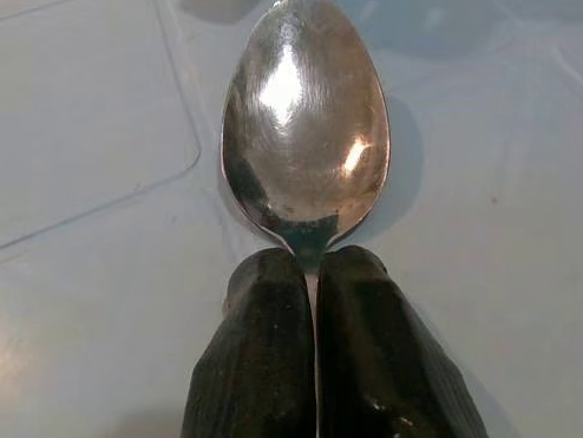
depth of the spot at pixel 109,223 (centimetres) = 11.6
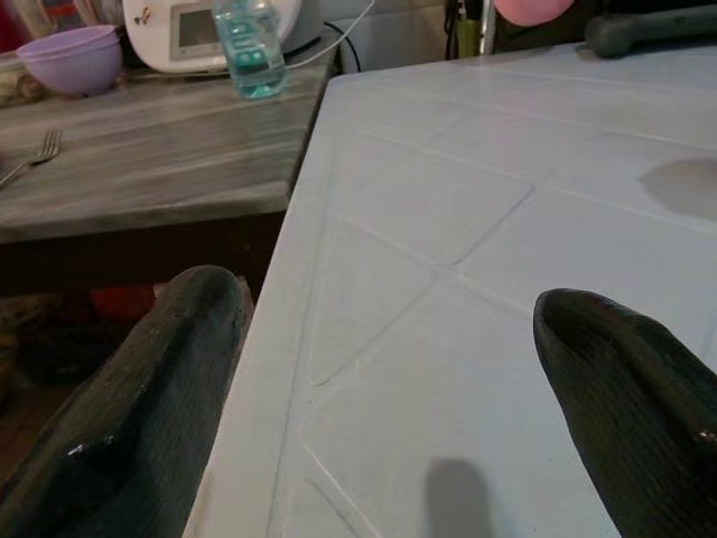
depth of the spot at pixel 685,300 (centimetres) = 18.5
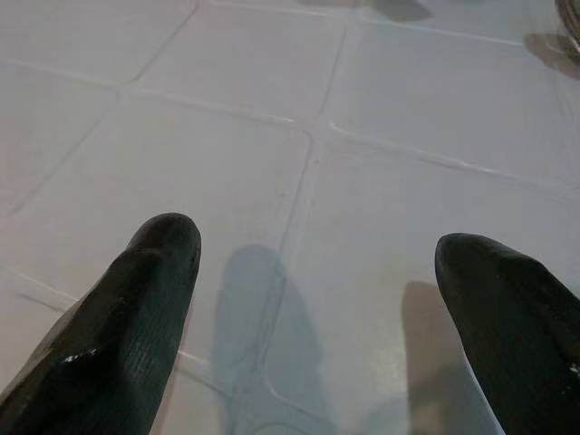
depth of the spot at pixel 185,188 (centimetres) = 14.3
